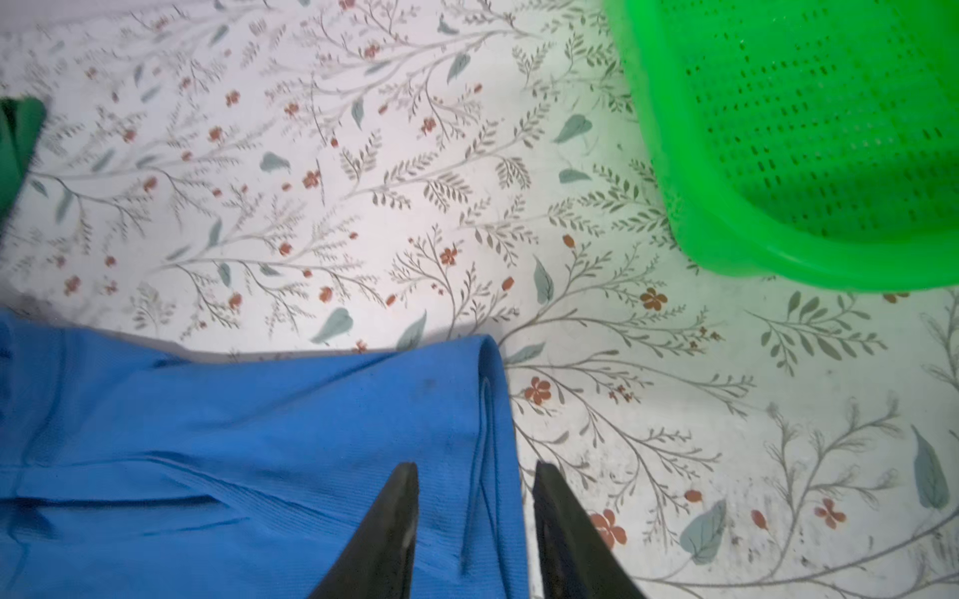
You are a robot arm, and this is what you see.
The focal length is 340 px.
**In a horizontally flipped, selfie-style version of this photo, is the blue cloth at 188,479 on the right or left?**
Right

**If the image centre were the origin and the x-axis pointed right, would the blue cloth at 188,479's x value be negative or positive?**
Negative

